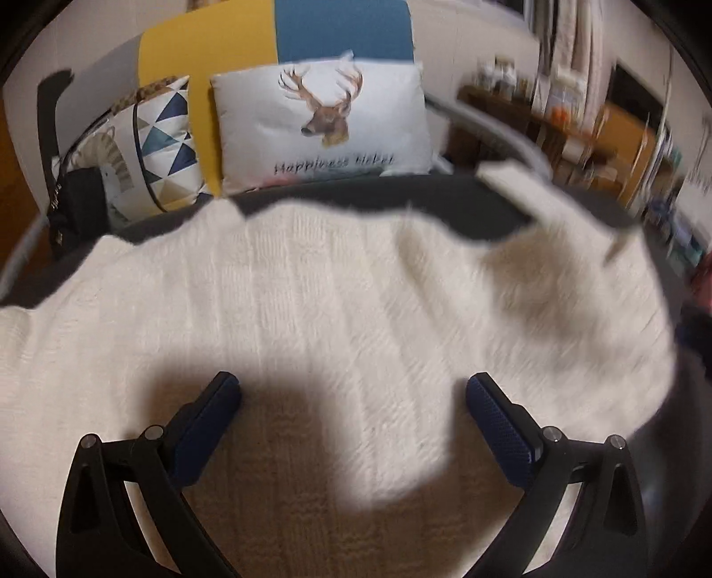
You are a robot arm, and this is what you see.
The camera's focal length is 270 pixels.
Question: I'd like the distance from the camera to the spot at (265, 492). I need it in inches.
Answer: 3.1 inches

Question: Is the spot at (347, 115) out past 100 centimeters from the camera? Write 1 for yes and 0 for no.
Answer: 0

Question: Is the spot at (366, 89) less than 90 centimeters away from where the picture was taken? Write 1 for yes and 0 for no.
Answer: 1

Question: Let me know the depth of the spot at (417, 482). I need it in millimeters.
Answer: 83 millimeters

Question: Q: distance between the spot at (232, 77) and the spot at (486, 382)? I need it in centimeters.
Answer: 70.5 centimeters

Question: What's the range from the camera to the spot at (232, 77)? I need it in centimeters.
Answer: 43.0 centimeters

